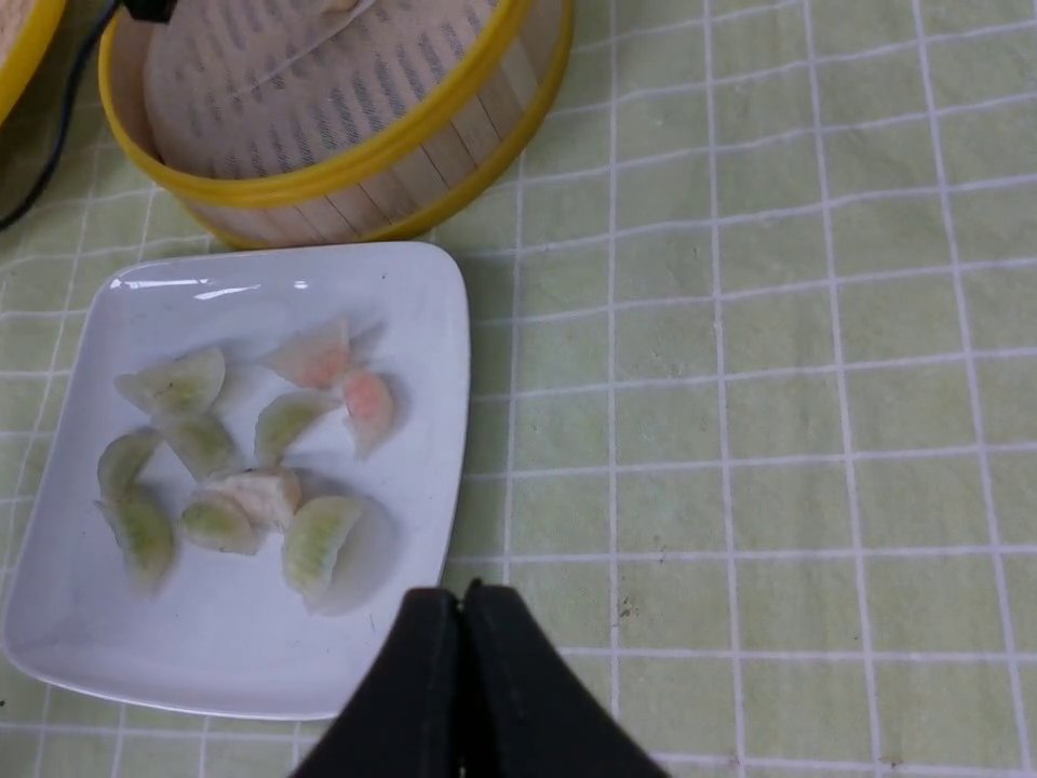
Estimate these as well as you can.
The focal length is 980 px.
If a gripper can open just wide enough to grasp the plate at (216, 649), can it open wide enough to grasp the dumpling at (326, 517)? Yes.
Comparing the plate at (216, 649) with the dumpling, is it an error to call the plate at (216, 649) the larger one? No.
